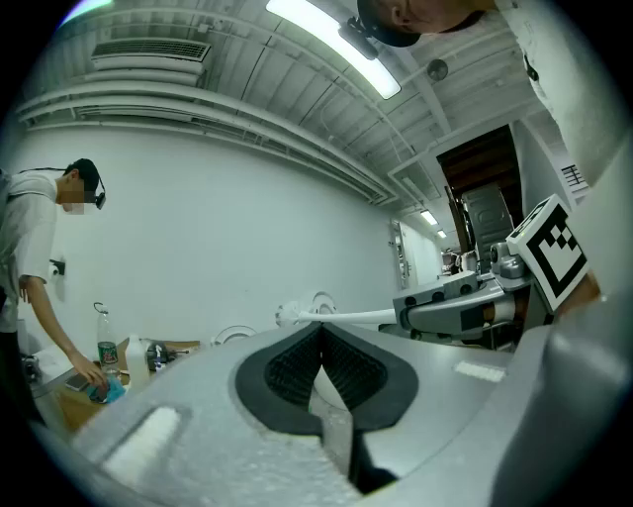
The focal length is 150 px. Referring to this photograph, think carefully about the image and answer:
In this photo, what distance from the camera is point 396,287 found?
8.446 feet

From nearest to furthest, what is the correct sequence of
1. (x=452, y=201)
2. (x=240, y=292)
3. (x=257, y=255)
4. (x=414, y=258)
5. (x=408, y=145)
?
(x=240, y=292)
(x=257, y=255)
(x=408, y=145)
(x=452, y=201)
(x=414, y=258)

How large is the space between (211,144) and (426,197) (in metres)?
3.60

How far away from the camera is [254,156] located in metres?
1.43

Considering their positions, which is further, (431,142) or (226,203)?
(431,142)

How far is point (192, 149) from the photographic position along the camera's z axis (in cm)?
102.6

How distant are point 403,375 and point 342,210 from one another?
216.9 cm

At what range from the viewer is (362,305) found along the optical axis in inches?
75.37

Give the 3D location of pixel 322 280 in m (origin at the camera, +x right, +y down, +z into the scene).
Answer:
(0.060, 0.330, 1.622)

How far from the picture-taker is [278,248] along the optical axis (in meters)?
1.40

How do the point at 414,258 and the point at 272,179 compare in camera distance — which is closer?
the point at 272,179

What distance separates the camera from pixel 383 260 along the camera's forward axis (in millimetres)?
2472

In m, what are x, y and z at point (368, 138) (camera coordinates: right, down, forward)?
(0.682, -1.514, 1.667)

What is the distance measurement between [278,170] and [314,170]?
1.851 feet

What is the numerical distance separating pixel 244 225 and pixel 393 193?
235.8 centimetres

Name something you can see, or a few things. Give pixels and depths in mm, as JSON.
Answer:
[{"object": "brush", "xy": [294, 314], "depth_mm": 287}]

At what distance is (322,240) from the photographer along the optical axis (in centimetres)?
174.9

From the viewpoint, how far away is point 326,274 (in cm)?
167.0
